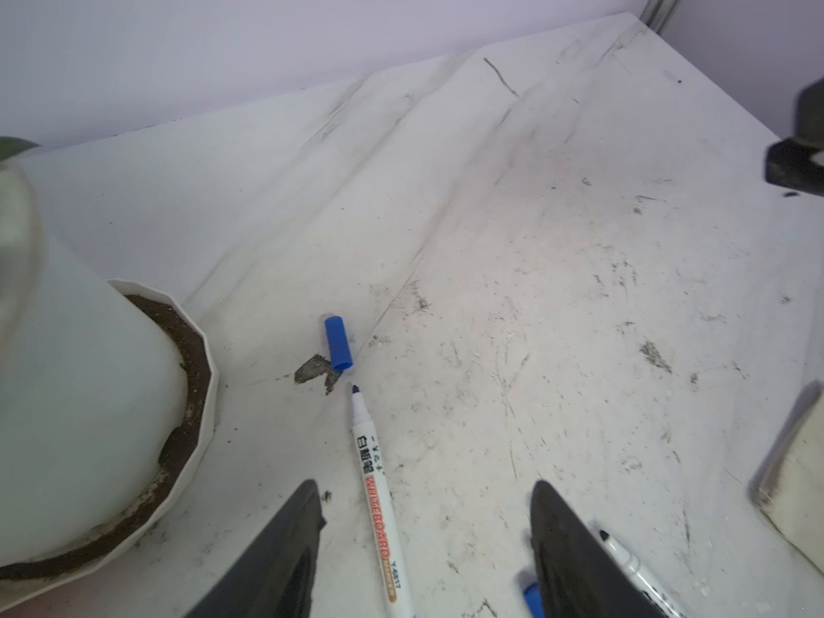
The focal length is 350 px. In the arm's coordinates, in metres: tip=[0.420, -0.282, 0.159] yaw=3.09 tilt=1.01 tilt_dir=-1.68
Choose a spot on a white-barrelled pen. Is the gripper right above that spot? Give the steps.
White-barrelled pen: at (374, 491)
Going straight down, the gripper lands at: (411, 513)
Offset right in the picture ≈ -0.023 m
Offset up in the picture ≈ 0.011 m
Picture right, in the arm's axes = (cos(yaw), sin(yaw)) = (cos(3.09), sin(3.09)) = (-0.999, 0.052)
Picture up, in the arm's axes = (-sin(yaw), cos(yaw)) = (-0.052, -0.999)
Move = offset right * picture right + offset up * picture up = -0.023 * (-0.999, 0.052) + 0.011 * (-0.052, -0.999) = (0.022, -0.012) m
New position = tip + move = (0.420, -0.282) + (0.022, -0.012) = (0.442, -0.294) m
Length of the move = sqrt(0.022^2 + (-0.012)^2) = 0.025 m
Lined up (within 0.02 m)? 0.025 >= 0.02, so no
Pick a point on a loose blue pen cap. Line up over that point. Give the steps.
Loose blue pen cap: at (338, 349)
Going straight down, the gripper lands at: (411, 513)
Offset right in the picture ≈ -0.053 m
Offset up in the picture ≈ 0.090 m
Picture right, in the arm's axes = (cos(yaw), sin(yaw)) = (cos(3.09), sin(3.09)) = (-0.999, 0.052)
Picture up, in the arm's axes = (-sin(yaw), cos(yaw)) = (-0.052, -0.999)
Move = offset right * picture right + offset up * picture up = -0.053 * (-0.999, 0.052) + 0.090 * (-0.052, -0.999) = (0.048, -0.093) m
New position = tip + move = (0.420, -0.282) + (0.048, -0.093) = (0.468, -0.375) m
Length of the move = sqrt(0.048^2 + (-0.093)^2) = 0.105 m
Already lined up (within 0.02 m)? 0.105 >= 0.02, so no
